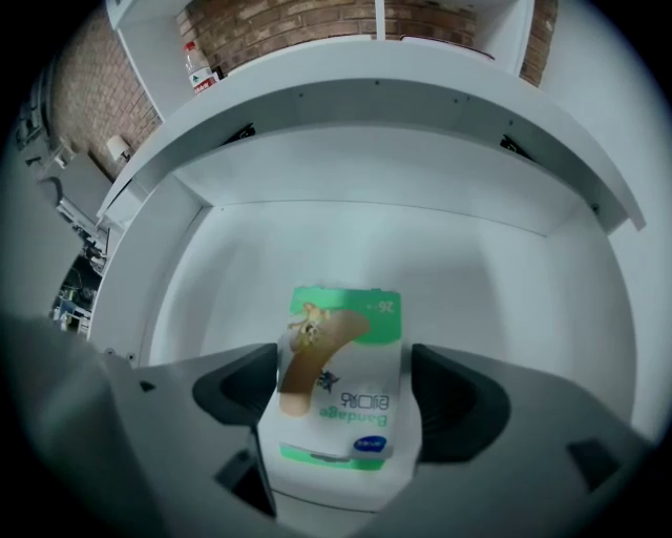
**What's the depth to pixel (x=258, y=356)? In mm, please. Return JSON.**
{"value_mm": 65}

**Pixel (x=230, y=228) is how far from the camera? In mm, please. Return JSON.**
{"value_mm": 170}

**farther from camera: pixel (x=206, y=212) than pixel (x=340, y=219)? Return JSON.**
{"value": true}

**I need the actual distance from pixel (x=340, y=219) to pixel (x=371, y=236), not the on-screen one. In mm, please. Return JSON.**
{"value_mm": 37}

